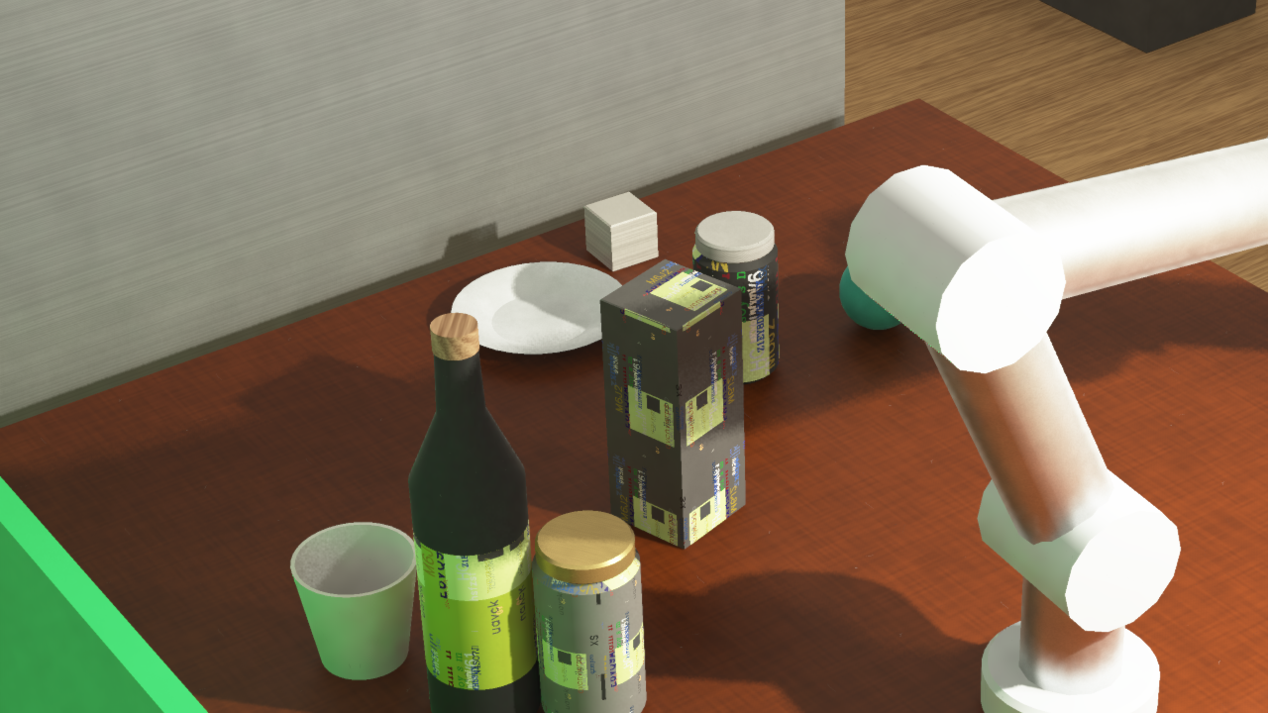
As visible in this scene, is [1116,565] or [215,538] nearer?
[1116,565]

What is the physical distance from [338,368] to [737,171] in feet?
1.52

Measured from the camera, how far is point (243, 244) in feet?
7.96

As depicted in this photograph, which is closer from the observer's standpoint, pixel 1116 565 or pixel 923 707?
pixel 1116 565

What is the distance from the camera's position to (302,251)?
2.46 meters

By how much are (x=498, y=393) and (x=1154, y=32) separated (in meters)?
2.45

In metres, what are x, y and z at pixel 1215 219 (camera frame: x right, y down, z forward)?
(0.367, -0.087, 1.745)

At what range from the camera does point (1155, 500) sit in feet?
6.76

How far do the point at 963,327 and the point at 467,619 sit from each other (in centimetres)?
41.6

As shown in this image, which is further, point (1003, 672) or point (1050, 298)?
point (1003, 672)

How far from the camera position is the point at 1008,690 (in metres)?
1.82

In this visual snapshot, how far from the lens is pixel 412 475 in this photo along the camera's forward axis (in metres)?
1.78

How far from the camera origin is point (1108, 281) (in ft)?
5.57

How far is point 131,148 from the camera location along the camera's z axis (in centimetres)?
231.8

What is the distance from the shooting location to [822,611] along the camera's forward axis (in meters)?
1.96

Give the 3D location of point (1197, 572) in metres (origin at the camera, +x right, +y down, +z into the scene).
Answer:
(0.404, 0.155, 1.983)

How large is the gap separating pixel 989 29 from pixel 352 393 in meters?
2.51

